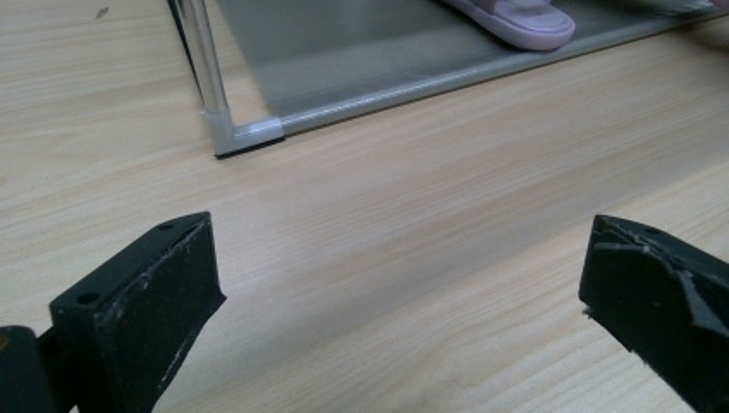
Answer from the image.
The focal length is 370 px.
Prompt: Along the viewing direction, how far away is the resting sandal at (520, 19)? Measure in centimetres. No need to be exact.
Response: 25 centimetres.

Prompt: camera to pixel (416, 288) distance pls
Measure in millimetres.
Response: 160 millimetres.

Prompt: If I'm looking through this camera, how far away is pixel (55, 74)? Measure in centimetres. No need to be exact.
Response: 22 centimetres.

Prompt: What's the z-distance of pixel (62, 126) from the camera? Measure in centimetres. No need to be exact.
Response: 20 centimetres.

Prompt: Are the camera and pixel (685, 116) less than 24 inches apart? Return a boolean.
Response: True

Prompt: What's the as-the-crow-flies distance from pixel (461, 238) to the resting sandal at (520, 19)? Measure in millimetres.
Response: 167 millimetres.

